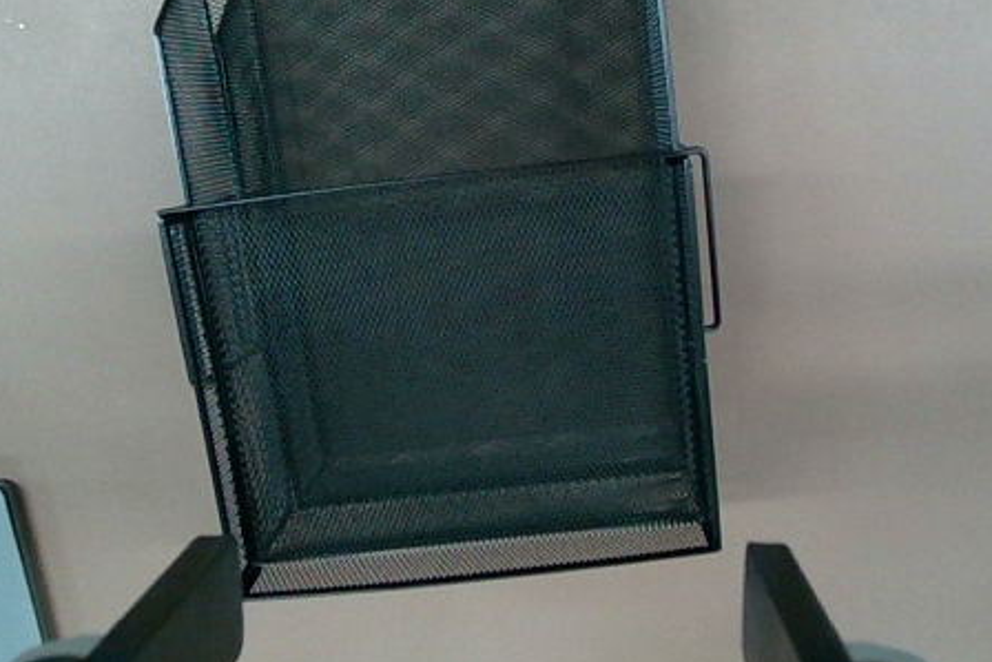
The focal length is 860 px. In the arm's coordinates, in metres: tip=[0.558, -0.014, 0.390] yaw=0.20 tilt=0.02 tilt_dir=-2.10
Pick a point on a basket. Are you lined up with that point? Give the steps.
Basket: pixel (430, 246)
Where the gripper would land: (542, 264)
Error right in the image ≈ -0.071 m
Error up in the image ≈ 0.013 m
Image right, in the arm's axes = (cos(yaw), sin(yaw)) = (cos(0.20), sin(0.20)) = (0.980, 0.199)
Image up, in the arm's axes = (-sin(yaw), cos(yaw)) = (-0.199, 0.980)
Move = error right × image right + error up × image up = -0.071 × (0.980, 0.199) + 0.013 × (-0.199, 0.980) = (-0.072, -0.001) m
Goal = tip + move = (0.558, -0.014) + (-0.072, -0.001) = (0.486, -0.015) m
Length of the move = √((-0.072)² + (-0.001)²) = 0.072 m
Lined up (within 0.02 m)? 0.072 ≥ 0.02, so no
